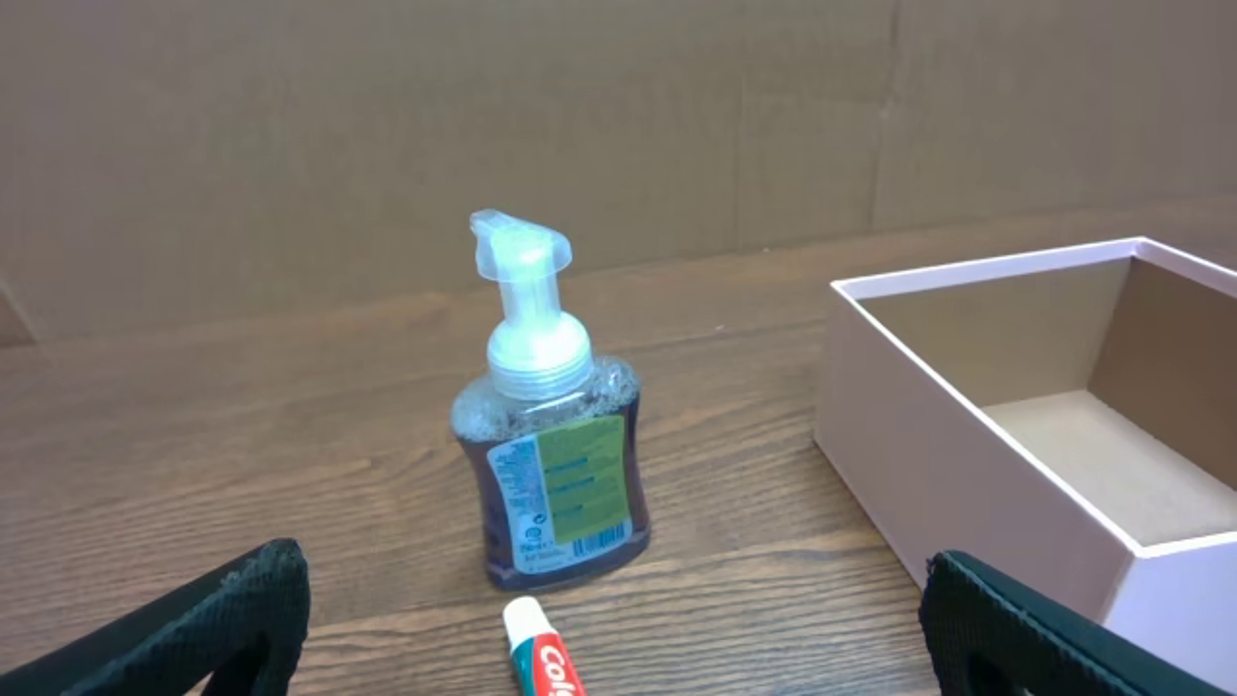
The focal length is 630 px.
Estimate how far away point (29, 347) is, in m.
0.57
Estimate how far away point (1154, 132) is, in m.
0.65
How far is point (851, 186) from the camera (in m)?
0.63
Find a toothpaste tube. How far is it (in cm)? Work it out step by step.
Position in the image: (526, 627)
Edge pixels: (515, 663), (561, 642)
Apparent size = √((561 − 515)² + (663 − 642)²) = 51 px
Real size ≈ 2.0 cm
Depth = focal length × real size ÷ apparent size = 630 × 2.0 ÷ 51 = 24.7 cm
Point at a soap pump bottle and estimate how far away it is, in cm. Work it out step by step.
Position in the image: (544, 414)
Edge pixels: (455, 403), (639, 390)
Apparent size = √((639 − 455)² + (403 − 390)²) = 184 px
Real size ≈ 7.7 cm
Depth = focal length × real size ÷ apparent size = 630 × 7.7 ÷ 184 = 26.4 cm
